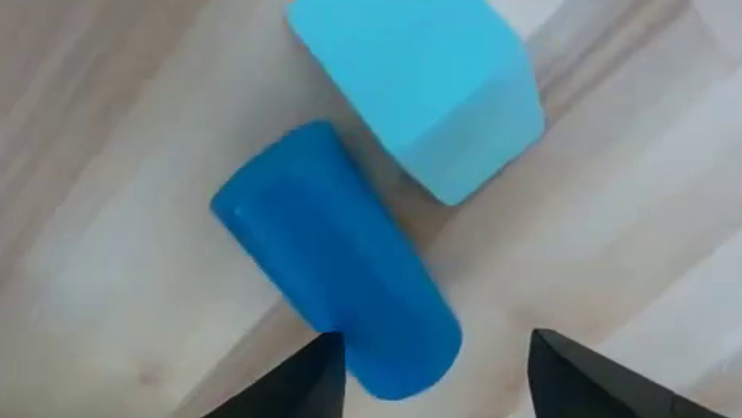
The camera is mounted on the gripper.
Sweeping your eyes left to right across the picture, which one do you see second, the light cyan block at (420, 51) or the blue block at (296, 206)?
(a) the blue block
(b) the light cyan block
(b)
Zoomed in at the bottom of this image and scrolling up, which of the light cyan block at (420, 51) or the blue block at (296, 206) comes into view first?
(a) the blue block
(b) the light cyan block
(a)
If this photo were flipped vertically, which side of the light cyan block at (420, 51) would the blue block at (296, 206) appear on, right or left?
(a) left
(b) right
(a)
